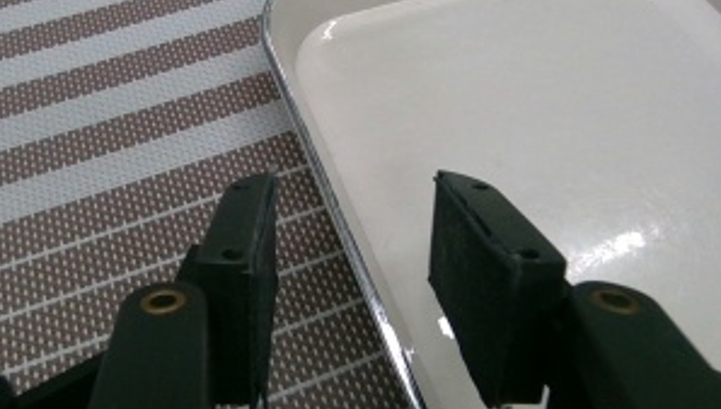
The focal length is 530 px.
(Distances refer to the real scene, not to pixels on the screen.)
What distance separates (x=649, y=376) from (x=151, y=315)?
0.187ft

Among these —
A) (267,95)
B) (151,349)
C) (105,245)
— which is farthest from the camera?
(267,95)

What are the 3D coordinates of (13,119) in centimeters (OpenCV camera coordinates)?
(-9.8, -2.4, 13.7)

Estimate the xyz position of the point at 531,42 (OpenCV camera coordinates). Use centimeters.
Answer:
(5.1, -5.0, 16.5)

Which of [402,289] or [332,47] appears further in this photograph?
[332,47]

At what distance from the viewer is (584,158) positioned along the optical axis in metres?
0.147

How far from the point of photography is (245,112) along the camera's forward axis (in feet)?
0.475

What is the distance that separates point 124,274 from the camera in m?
0.120

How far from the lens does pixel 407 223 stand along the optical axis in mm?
132

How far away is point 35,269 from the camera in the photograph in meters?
0.118

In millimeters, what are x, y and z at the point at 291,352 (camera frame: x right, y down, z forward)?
(-16, 33, 116)

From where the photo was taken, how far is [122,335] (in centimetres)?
6.1

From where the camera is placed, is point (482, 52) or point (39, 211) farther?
point (482, 52)

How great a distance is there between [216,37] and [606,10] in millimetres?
123

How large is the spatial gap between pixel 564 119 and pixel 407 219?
0.056 metres

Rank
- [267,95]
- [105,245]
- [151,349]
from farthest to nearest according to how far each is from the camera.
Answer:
[267,95]
[105,245]
[151,349]

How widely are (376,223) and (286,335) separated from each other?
0.035 metres

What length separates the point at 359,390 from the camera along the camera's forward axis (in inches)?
4.48

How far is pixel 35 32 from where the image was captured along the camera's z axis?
152 millimetres

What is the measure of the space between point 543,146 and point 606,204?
2.1 centimetres

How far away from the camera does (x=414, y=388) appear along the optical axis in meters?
0.102

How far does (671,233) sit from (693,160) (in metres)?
0.025

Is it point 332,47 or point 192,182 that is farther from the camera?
point 332,47
